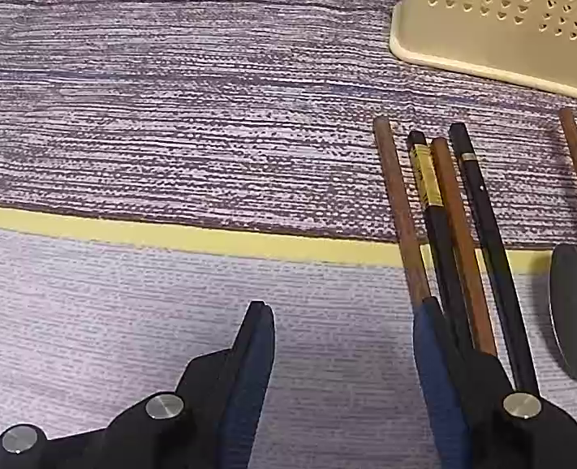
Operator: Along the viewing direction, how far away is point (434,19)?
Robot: 22.2 centimetres.
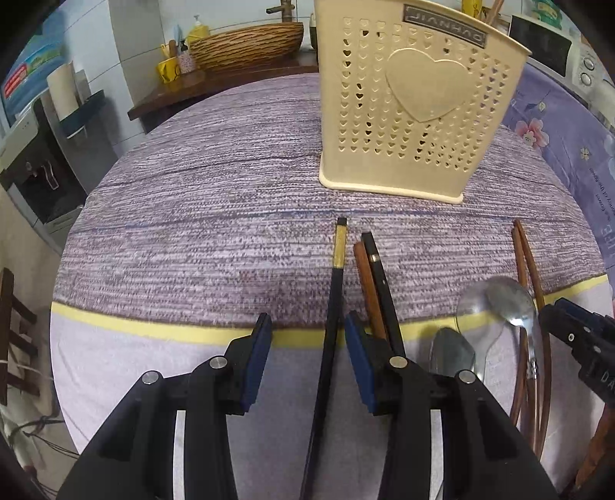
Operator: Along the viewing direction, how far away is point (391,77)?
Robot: 10.1 centimetres.
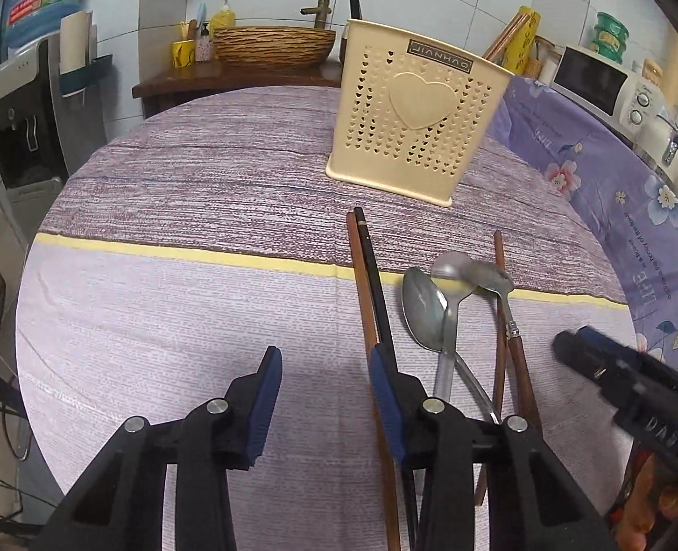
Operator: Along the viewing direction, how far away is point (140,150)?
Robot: 26.0 centimetres.
